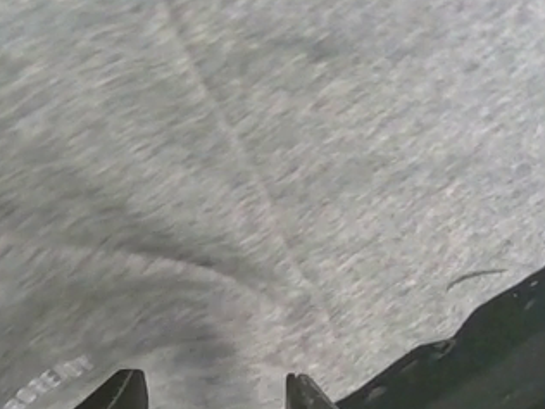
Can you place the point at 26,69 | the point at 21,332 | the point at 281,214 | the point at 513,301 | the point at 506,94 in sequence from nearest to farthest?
1. the point at 26,69
2. the point at 21,332
3. the point at 281,214
4. the point at 506,94
5. the point at 513,301

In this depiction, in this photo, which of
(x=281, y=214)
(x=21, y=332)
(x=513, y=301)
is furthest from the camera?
(x=513, y=301)

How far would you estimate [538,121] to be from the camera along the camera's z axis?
221mm

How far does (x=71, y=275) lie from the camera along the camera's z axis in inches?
6.49

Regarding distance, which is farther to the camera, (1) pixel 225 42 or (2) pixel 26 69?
(1) pixel 225 42

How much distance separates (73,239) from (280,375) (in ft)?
0.262

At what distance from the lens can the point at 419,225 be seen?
0.214m

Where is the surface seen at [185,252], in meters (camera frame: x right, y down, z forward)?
(-0.023, 0.013, 0.176)

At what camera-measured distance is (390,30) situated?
18.8 centimetres

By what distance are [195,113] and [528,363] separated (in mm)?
170

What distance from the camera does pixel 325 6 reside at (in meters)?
0.177

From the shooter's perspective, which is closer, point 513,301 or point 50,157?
point 50,157

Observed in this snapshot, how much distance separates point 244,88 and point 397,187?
0.195 ft

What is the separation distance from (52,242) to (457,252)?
131 millimetres

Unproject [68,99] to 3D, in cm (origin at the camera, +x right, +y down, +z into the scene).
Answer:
(-4.5, -2.3, 15.0)

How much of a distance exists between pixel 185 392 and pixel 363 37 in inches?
4.34

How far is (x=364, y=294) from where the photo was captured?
0.214 meters

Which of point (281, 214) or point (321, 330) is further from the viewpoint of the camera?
point (321, 330)

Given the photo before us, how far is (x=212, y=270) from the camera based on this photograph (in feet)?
0.598

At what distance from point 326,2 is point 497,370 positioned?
0.152 m

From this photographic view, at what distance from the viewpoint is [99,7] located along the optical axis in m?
0.146

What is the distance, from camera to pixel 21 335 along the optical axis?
0.166 meters

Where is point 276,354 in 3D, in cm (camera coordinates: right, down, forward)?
(0.1, 4.6, 20.1)
